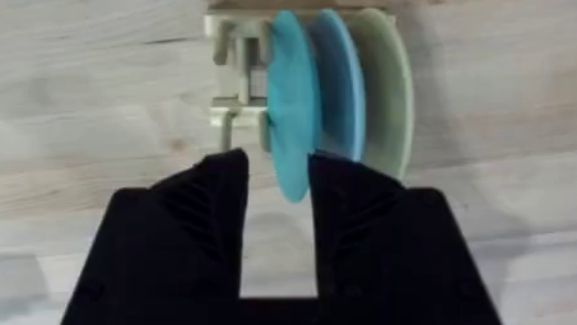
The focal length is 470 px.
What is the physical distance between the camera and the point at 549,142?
383 mm

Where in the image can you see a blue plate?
(335, 87)

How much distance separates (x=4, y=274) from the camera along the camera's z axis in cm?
43.1

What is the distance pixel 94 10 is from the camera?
11.92 inches

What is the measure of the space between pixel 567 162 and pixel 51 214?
43.6 centimetres

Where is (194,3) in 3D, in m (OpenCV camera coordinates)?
(-0.063, -0.107, 0.304)

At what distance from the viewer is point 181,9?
0.306 metres

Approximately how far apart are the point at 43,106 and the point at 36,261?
164 millimetres

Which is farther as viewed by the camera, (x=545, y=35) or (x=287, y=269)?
(x=287, y=269)

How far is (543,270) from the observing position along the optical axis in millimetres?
464

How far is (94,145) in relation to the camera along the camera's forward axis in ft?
1.186

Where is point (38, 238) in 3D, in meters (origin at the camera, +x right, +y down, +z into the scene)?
(-0.220, 0.067, 0.410)

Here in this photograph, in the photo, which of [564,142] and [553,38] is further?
[564,142]

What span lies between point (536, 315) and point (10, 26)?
544 mm

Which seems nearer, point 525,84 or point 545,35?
point 545,35

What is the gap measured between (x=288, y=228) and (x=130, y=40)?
20.8 cm

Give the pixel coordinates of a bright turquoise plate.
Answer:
(291,103)

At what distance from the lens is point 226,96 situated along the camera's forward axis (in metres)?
0.340

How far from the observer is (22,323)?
1.533ft

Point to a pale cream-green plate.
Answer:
[386,87]
